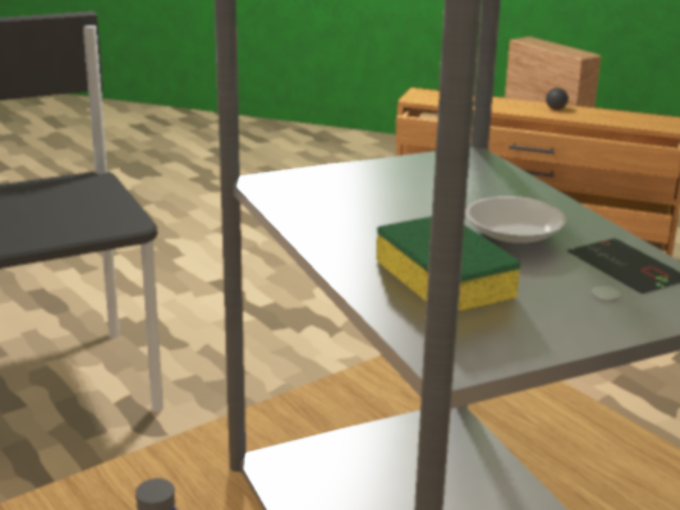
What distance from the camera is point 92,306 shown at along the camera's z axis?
2.81 m

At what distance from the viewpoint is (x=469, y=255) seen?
72.2 centimetres

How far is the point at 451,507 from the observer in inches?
39.30

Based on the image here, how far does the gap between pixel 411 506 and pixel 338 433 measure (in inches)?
5.61

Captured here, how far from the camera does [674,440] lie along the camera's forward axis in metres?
2.27

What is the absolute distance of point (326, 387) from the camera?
1.22 metres

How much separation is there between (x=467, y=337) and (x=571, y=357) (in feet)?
0.23

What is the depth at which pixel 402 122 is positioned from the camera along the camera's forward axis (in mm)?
2851

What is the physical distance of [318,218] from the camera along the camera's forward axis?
0.85m

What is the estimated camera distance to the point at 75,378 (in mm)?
2470

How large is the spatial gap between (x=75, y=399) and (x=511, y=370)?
191.8cm

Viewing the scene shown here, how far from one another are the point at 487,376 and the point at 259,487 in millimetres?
460

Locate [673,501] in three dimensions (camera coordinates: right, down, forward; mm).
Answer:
(345, 255, 1032)

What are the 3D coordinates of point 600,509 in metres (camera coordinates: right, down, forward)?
(0.266, 0.259, 1.020)

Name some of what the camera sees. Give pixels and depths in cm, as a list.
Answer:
- bowl (514,218): 85.1 cm
- sponge (478,268): 70.1 cm
- card (629,265): 77.7 cm
